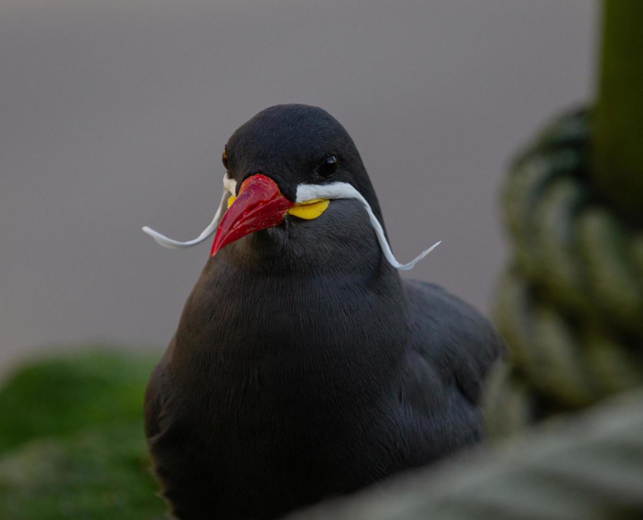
**Question:** What is the distance between point (x=269, y=311) and the bird at (x=307, y=338), measured point to point?
**Answer:** 0.013 m

**Question:** I'd like the distance from the camera to the bird at (x=307, y=338).
**Answer:** 0.336 m

**Question:** depth of point (x=239, y=315)
**Answer:** 0.339 m

**Question:** Depth estimate for point (x=193, y=393), please.
**Answer:** 0.341 m

**Question:** Quick sanity check: point (x=318, y=208) more than 0.2 m out from the camera?
**Answer:** yes

